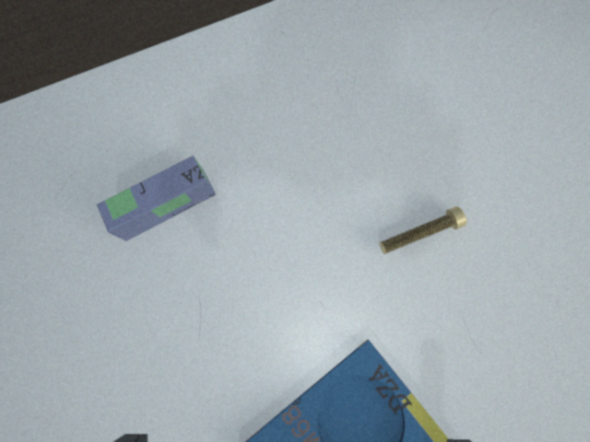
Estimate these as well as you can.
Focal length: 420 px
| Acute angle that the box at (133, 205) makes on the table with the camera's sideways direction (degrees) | 28 |
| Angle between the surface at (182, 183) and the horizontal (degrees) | 0 |
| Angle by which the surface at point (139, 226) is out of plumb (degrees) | 0 |
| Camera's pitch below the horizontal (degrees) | 74 |
